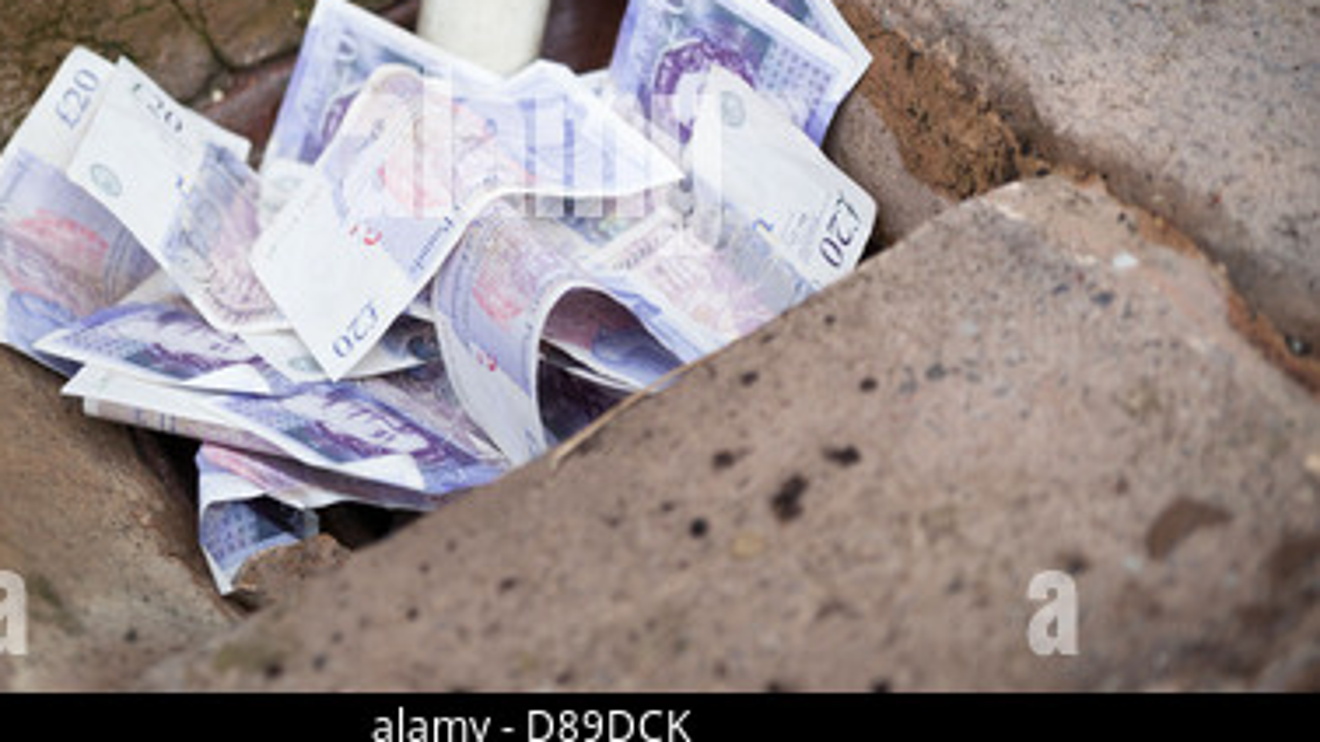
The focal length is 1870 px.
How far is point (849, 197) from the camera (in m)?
0.604
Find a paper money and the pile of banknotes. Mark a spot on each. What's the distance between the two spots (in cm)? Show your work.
Paper money: pixel (316, 425), depth ≈ 57.6 cm
Pile of banknotes: pixel (428, 236), depth ≈ 60.5 cm
Gap across the image ≈ 6.6 cm
Depth gap = 60.5 - 57.6 = 2.9 cm
Distance = sqrt(gap across the image^2 + depth gap^2) = sqrt(6.6^2 + 2.9^2) = 7.2 cm
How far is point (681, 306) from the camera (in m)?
0.595
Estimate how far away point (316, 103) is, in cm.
68.7
